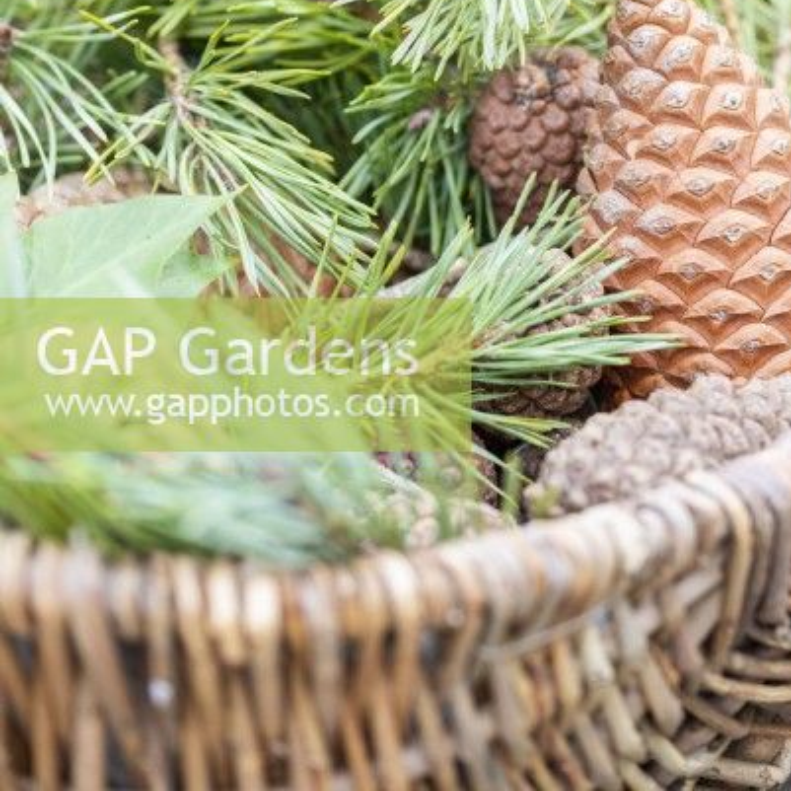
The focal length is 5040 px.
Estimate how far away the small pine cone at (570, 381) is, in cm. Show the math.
Opposite edges: (568, 254), (488, 413)
Physical size ≈ 4.4 cm
Apparent size = √((568 − 488)² + (413 − 254)²) = 178 px
Distance = focal length × physical size / apparent size = 5040 × 4.4 / 178 = 124.6 cm
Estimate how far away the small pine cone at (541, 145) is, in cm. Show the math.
Opposite edges: (539, 51), (505, 220)
Physical size ≈ 4.5 cm
Apparent size = √((539 − 505)² + (220 − 51)²) = 172 px
Distance = focal length × physical size / apparent size = 5040 × 4.5 / 172 = 131.9 cm
